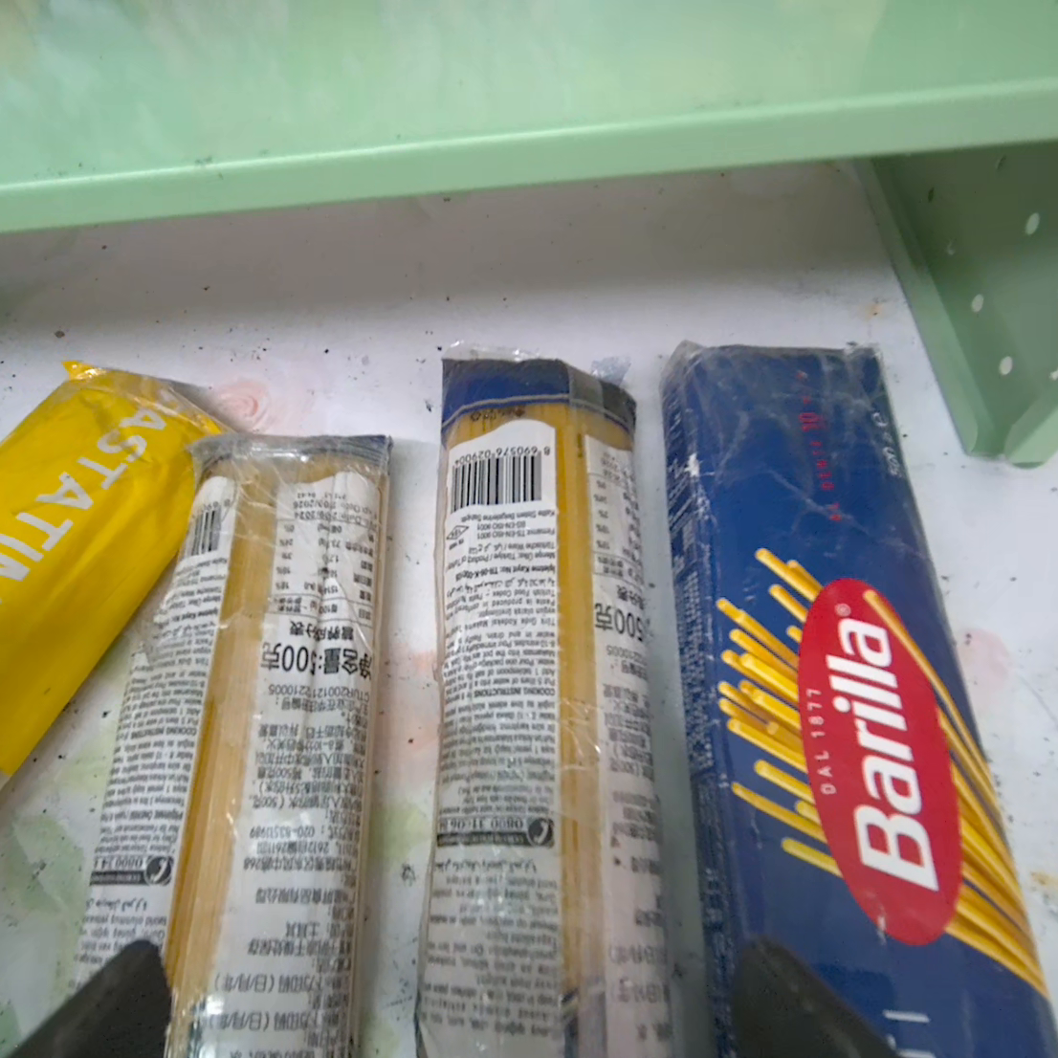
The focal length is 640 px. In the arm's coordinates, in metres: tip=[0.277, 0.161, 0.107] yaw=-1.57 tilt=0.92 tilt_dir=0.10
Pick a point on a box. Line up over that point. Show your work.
Box: at (841, 696)
Going straight down, the gripper lands at: (477, 961)
Offset right in the picture ≈ 0.095 m
Offset up in the picture ≈ 0.056 m
Picture right, in the arm's axes = (cos(yaw), sin(yaw)) = (cos(-1.57), sin(-1.57)) = (0.001, -1.000)
Picture up, in the arm's axes = (-sin(yaw), cos(yaw)) = (1.000, 0.001)
Move = offset right * picture right + offset up * picture up = 0.095 * (0.001, -1.000) + 0.056 * (1.000, 0.001) = (0.056, -0.095) m
Goal = tip + move = (0.277, 0.161) + (0.056, -0.095) = (0.333, 0.066) m
Distance to move = sqrt(0.056^2 + (-0.095)^2) = 0.110 m
Lined up to begin with (within 0.02 m)? 0.110 >= 0.02, so no
